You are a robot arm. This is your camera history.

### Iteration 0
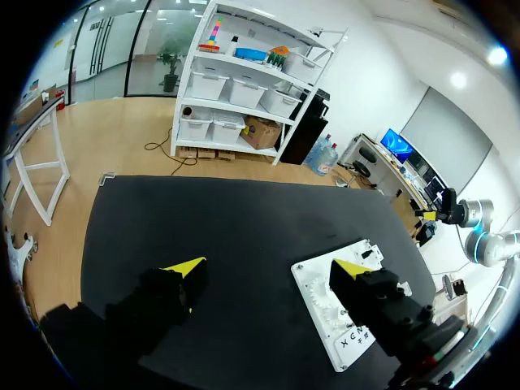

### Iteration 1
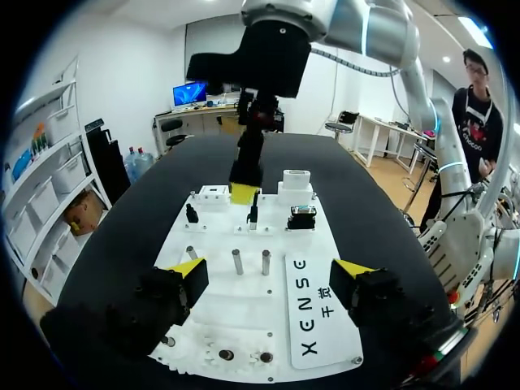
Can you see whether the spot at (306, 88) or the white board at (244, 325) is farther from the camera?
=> spot at (306, 88)
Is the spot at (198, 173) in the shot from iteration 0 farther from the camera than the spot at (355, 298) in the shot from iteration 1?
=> yes
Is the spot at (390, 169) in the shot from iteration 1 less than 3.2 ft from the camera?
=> no
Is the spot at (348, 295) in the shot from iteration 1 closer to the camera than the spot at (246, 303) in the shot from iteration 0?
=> yes
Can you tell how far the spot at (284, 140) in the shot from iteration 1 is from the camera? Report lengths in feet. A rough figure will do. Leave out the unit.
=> 2
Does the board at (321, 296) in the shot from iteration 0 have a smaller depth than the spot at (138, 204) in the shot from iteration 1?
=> yes
